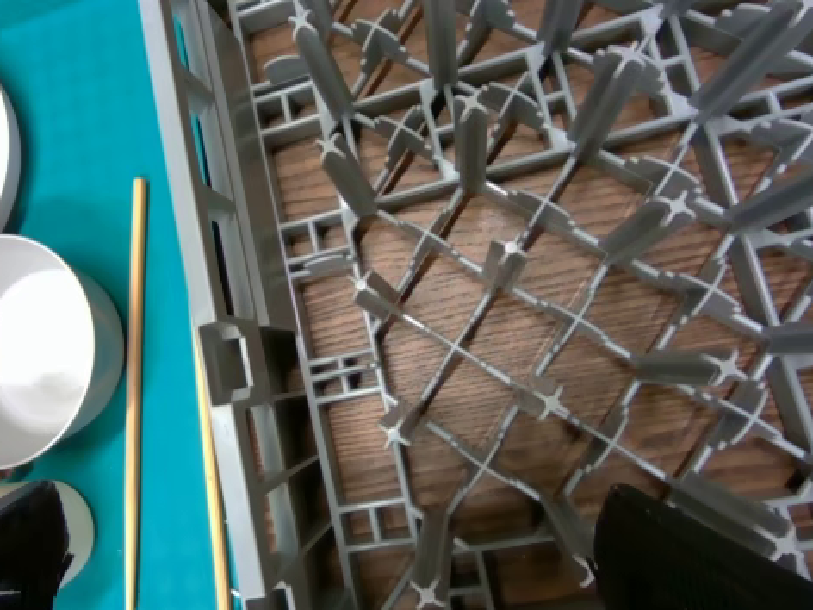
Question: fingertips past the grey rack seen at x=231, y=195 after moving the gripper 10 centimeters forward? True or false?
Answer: false

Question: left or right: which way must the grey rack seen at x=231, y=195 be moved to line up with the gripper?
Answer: right

